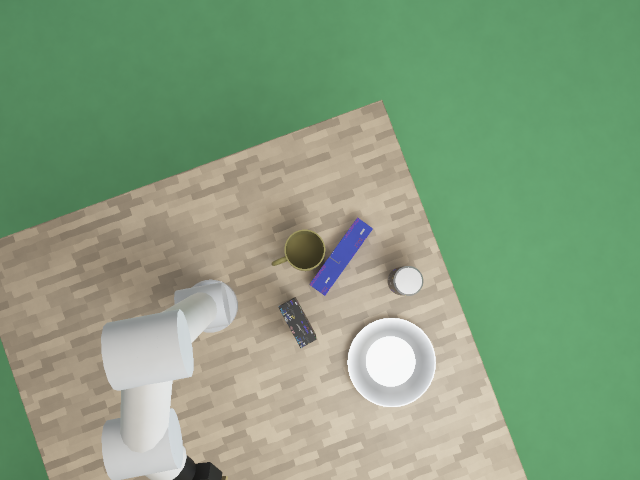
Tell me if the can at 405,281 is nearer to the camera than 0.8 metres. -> No
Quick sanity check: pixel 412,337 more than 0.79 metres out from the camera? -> Yes
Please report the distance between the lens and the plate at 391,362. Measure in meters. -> 1.63
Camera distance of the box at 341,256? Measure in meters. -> 1.61
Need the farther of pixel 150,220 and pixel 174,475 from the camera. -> pixel 150,220
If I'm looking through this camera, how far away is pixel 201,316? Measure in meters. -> 1.22
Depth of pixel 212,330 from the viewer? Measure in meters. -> 1.60
